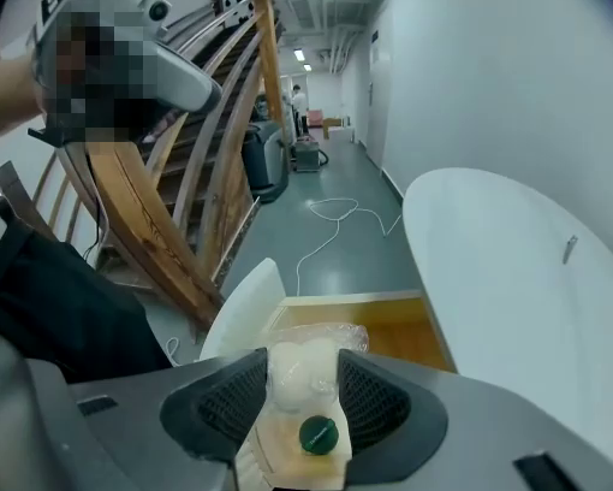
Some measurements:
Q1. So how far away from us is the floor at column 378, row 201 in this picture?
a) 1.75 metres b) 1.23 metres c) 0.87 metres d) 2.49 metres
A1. a

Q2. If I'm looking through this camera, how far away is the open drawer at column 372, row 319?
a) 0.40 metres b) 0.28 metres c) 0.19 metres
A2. b

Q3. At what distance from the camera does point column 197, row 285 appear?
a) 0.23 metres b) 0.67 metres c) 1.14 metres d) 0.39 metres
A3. b

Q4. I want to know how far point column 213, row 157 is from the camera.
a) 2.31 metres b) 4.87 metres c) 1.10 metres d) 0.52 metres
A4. c

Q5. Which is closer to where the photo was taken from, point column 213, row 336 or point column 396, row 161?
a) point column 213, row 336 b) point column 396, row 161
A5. a

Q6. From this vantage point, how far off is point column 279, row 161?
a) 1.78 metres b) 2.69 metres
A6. a

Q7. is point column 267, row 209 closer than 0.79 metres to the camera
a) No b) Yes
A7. a

